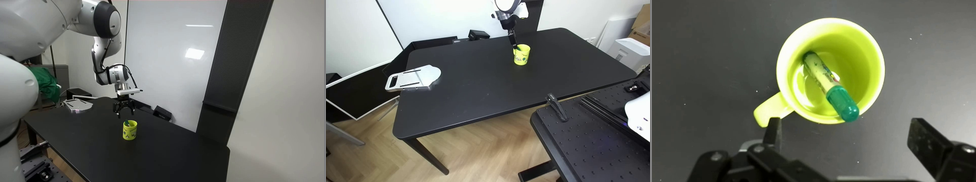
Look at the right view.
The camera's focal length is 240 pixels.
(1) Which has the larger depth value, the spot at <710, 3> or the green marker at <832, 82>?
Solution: The spot at <710, 3>.
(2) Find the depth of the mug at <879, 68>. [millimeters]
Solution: 196 mm.
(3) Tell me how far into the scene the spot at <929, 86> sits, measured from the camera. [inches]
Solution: 11.4 in.
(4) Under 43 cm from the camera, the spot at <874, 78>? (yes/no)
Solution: Yes.
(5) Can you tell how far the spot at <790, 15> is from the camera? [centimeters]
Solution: 29.3 cm.
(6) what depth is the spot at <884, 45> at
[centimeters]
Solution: 29.2 cm.
